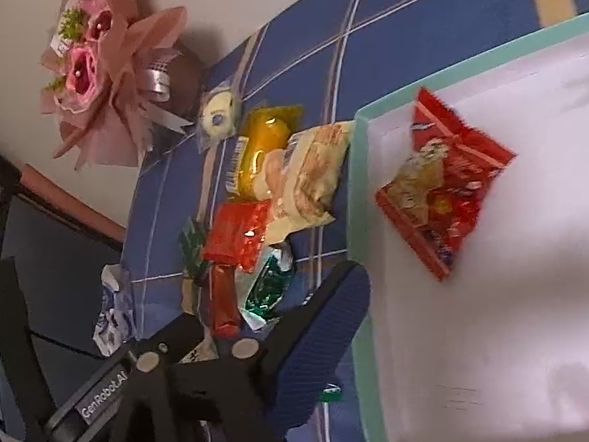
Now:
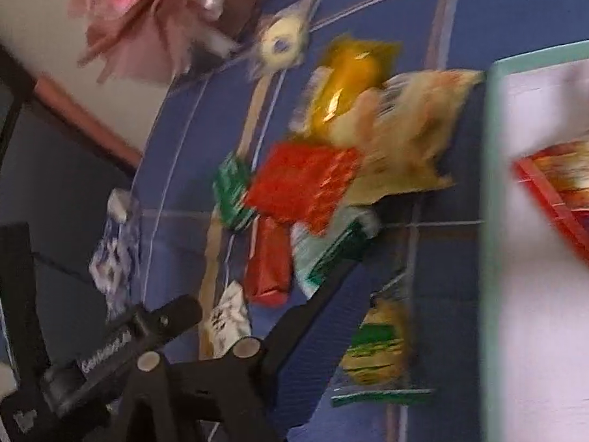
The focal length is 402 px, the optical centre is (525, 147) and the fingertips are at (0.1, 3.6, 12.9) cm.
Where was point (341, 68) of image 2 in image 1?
[255, 135]
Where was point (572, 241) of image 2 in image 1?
[417, 253]
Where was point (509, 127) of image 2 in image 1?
[375, 164]
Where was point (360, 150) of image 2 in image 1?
[271, 200]
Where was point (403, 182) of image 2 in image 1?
[298, 222]
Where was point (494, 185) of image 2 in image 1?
[358, 215]
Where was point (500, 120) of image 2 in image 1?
[365, 159]
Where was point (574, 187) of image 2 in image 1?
[400, 209]
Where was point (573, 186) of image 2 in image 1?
[399, 208]
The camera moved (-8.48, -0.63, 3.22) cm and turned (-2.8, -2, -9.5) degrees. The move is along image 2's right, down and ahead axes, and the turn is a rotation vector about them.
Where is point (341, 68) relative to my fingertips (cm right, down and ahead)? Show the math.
Same point in image 1: (255, 135)
Lens distortion: too large to triangulate
Estimated depth ~ 26.8 cm
Right of the camera ~ -13.5 cm
Down from the camera ~ -5.8 cm
From the fingertips = (right, down, depth) - fingertips = (-13.5, -5.8, 26.8) - (0.1, 3.6, 12.9) = (-13.6, -9.4, 13.9) cm
Between the fingers? no
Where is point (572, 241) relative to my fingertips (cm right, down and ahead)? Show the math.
Same point in image 1: (417, 253)
Lens distortion: small
With the camera's turn undone = (417, 253) rotated by (2.8, 2, 9.5) degrees = (419, 214)
Parallax in x = 419 - 572 = -153 px
Pixels from centre = 419 - 525 = -106 px
Depth = (focal length * move right - pixels from centre * move ahead) / parallax = (402 * (-8.48) - (-106) * 3.22) / (-153) = (-3408.96 - (-341.32)) / (-153) = -3067.64 / (-153) = 20.0 cm
Right of the camera = (x - centre x) * depth / focal length = (572 - 525) * 20.0 / 402 = 2.3 cm
Down from the camera = (y - centre y) * depth / focal length = (241 - 147) * 20.0 / 402 = 4.7 cm
From the fingertips = (right, down, depth) - fingertips = (2.3, 4.7, 20.0) - (0.1, 3.6, 12.9) = (2.2, 1.1, 7.1) cm
Between the fingers? no
